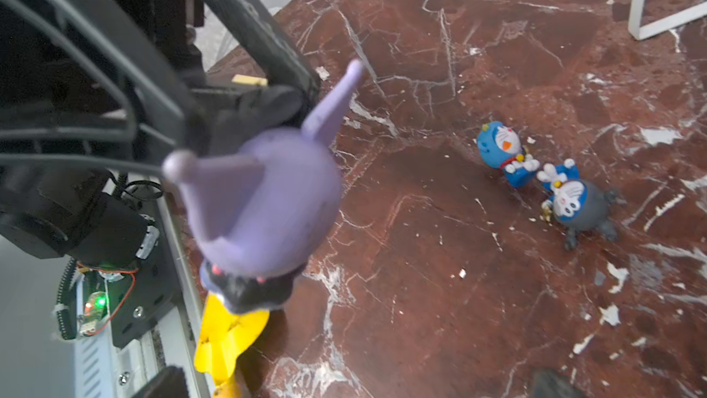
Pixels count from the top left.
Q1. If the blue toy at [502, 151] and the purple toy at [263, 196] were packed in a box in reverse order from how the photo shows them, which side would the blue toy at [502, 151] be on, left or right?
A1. Left

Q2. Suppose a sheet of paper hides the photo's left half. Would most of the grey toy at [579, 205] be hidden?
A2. No

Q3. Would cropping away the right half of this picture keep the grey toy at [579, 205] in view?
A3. No

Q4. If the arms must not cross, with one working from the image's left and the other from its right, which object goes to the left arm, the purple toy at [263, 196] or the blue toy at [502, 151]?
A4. The purple toy

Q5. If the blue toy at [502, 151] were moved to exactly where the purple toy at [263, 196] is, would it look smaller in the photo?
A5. No

